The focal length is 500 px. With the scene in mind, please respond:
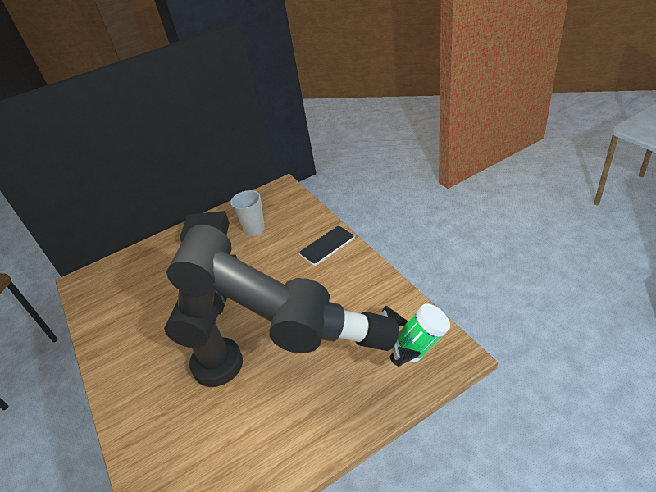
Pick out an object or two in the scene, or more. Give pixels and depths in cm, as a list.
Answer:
- bottle (422, 330): 93.1 cm
- cup (249, 214): 143.4 cm
- phone (326, 245): 141.3 cm

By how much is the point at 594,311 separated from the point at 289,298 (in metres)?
1.882

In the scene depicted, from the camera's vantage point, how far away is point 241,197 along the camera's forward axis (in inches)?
58.37

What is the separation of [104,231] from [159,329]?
551 mm

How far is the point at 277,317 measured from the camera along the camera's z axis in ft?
2.750

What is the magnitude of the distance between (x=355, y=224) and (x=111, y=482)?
209.3 cm

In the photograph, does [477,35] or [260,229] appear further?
[477,35]

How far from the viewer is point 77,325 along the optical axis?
132.9 centimetres

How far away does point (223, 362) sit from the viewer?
1.126 meters

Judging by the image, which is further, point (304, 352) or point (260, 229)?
point (260, 229)

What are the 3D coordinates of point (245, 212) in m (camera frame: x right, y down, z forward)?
(-0.233, -0.094, 1.427)

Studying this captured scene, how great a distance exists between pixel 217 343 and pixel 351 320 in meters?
0.346

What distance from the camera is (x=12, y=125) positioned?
135.7 centimetres

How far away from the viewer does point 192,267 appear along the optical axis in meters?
0.869

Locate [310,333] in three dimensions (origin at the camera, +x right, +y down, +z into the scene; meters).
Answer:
(-0.029, 0.144, 0.832)

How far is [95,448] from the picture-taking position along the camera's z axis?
2085 mm

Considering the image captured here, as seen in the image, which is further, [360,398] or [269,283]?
[360,398]

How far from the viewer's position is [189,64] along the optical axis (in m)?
1.518
